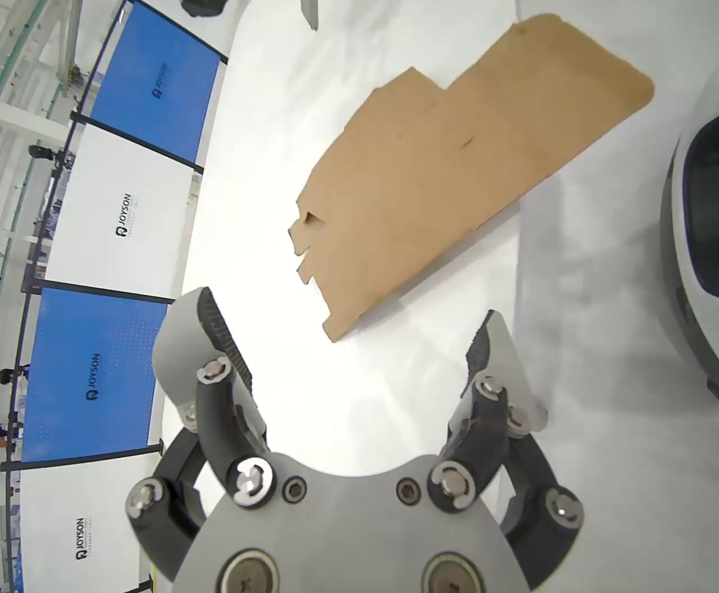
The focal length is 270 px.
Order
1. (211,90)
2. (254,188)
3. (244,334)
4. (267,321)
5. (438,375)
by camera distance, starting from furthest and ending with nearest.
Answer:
(211,90)
(254,188)
(244,334)
(267,321)
(438,375)

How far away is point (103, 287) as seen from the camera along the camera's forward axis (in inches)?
88.44

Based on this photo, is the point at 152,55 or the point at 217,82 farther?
the point at 217,82

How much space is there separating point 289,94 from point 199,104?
3483 millimetres

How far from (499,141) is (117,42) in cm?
385.6

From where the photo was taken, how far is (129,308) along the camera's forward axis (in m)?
2.396

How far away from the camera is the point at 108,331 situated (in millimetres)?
2273

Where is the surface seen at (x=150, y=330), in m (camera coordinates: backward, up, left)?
(-2.537, -0.257, 1.930)

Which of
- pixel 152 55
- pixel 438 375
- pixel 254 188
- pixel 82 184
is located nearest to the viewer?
pixel 438 375

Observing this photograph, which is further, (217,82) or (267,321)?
(217,82)

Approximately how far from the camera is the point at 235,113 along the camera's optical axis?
19.23 inches

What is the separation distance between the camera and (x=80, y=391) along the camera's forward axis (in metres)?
2.111

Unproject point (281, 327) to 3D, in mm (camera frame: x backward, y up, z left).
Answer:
(-282, -25, 72)

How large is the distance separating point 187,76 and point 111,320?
2.644 metres

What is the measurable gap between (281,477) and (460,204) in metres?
0.149

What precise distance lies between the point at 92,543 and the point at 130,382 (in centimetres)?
147.4

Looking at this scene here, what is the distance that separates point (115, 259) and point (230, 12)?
324.8 centimetres

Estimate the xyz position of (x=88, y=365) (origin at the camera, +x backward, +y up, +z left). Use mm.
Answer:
(-2158, -526, 2227)

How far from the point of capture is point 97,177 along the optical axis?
7.166 ft

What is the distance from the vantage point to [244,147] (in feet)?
1.414

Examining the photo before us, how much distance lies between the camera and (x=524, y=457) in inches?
3.10

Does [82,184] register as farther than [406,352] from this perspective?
Yes

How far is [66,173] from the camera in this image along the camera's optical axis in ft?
6.781
